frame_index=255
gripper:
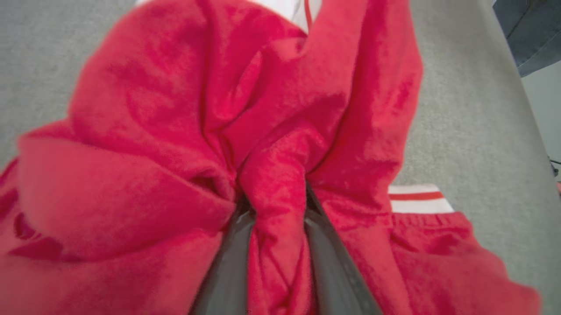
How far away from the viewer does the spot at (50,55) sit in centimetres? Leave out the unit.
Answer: 11.5
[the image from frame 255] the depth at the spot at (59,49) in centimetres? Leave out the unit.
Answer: 11.7
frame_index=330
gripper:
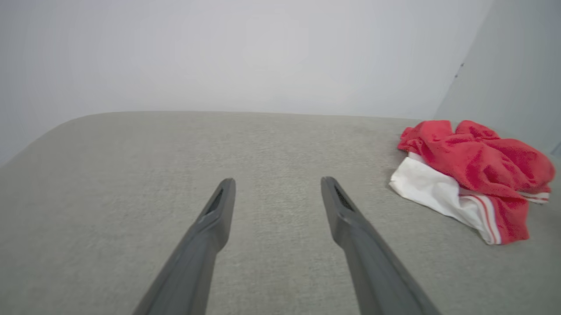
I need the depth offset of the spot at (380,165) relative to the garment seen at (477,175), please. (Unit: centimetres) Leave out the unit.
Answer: 7.3
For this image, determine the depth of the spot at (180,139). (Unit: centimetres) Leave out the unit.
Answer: 33.7
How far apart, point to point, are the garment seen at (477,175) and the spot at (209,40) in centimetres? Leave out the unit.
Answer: 52.4
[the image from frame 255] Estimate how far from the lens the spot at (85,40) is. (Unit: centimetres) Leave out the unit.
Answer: 11.8
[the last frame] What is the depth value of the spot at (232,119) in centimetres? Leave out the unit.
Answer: 40.5
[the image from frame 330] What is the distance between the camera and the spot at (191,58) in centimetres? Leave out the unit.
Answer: 48.7
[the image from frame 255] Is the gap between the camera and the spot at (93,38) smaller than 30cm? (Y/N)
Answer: Y
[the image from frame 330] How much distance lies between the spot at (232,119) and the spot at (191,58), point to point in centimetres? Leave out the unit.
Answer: 20.5
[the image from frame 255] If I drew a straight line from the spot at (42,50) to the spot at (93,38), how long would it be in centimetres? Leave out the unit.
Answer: 3.2
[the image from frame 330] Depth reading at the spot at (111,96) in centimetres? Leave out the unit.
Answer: 50.3
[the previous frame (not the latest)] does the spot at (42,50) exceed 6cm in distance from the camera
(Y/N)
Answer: Y
